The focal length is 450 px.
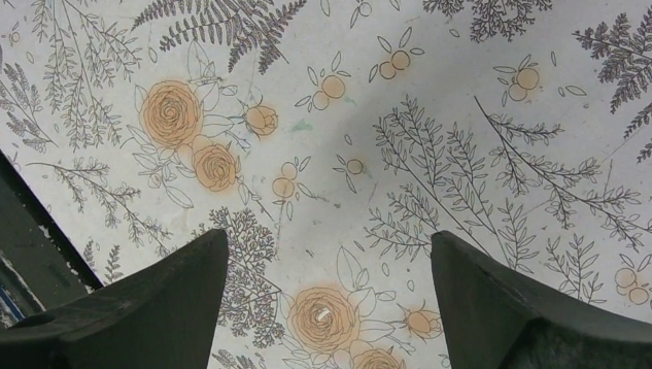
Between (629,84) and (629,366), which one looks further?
(629,84)

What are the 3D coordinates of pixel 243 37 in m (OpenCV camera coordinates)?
(-0.045, -0.080, 0.243)

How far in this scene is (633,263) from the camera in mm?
207

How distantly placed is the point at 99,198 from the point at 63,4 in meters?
0.120

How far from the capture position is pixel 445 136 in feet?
0.729

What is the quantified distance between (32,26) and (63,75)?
38 millimetres

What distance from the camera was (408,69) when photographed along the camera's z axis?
0.223 m

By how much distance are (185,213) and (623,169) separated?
23.1 centimetres

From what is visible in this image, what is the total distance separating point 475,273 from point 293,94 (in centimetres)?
16.2

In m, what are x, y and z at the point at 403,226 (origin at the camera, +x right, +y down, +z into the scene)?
(0.040, 0.022, 0.233)

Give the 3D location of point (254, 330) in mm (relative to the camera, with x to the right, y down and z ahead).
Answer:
(-42, 86, 264)

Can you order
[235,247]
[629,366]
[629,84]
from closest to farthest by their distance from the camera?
[629,366] < [629,84] < [235,247]

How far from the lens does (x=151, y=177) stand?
269mm

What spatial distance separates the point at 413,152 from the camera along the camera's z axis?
0.227 m

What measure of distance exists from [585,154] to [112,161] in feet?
0.859

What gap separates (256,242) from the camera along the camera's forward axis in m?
0.256

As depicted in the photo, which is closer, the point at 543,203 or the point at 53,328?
the point at 53,328

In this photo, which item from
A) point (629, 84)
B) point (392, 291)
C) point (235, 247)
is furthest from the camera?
point (235, 247)

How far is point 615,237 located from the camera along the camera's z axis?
0.681 feet

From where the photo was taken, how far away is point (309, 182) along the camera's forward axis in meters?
0.244

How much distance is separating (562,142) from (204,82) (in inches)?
7.46

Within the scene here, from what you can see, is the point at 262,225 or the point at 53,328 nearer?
the point at 53,328

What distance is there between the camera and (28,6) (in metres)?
0.278
